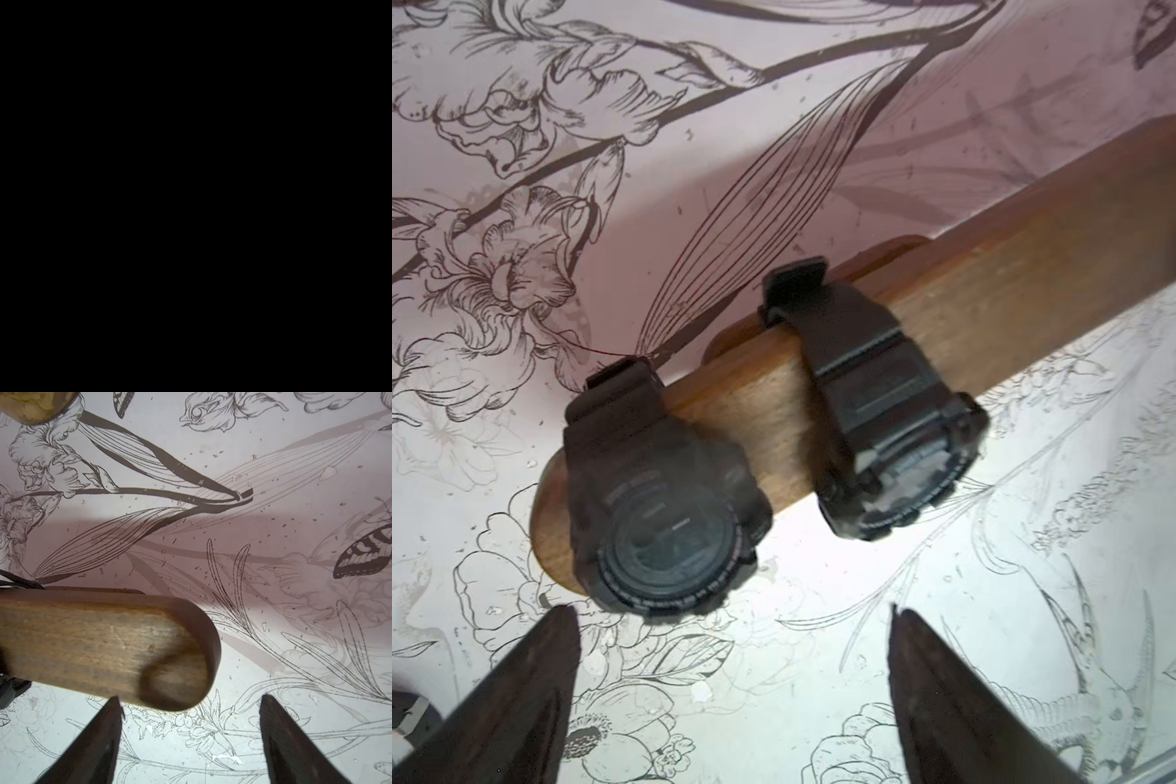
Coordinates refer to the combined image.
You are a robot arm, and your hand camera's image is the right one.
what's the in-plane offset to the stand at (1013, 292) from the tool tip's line right: 0.084 metres, up: 0.051 metres
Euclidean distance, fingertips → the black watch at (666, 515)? 0.029 metres
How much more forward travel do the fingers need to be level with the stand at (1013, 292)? 0.069 metres
